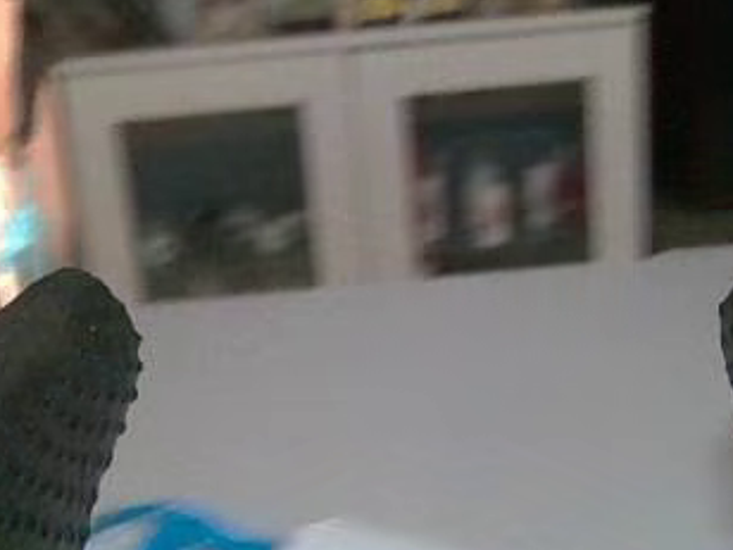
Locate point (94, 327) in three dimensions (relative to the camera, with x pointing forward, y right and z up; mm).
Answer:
(93, -26, -5)

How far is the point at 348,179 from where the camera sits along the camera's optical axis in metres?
1.152

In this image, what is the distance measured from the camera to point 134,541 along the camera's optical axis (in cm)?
38.9

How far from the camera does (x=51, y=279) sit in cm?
9.5

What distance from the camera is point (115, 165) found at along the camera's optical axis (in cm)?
112.2

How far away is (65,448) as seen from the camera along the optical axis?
0.270 ft

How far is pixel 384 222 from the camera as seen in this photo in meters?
1.172

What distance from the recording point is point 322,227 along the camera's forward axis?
46.14 inches

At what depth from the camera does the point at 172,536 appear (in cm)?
39.1

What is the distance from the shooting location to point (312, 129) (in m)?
1.127
